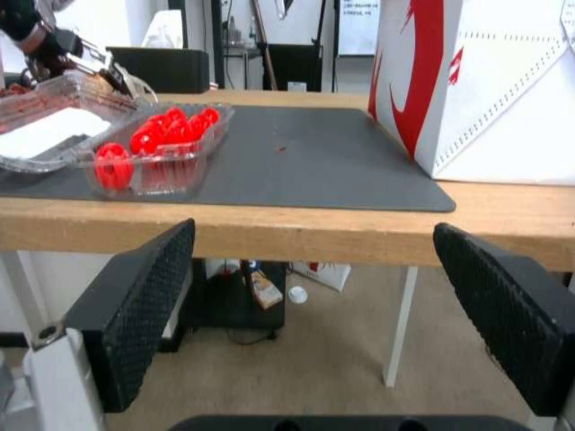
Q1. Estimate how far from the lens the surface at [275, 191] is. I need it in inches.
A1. Somewhere near 9.6 in.

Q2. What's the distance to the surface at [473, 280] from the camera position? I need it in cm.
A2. Maybe 9.5 cm.

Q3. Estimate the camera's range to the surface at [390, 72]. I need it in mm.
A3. Its depth is about 380 mm.

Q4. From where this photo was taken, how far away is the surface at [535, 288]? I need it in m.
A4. The depth is 0.078 m.

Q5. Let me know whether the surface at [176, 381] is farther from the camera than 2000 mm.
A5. No

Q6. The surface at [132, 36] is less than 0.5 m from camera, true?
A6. No

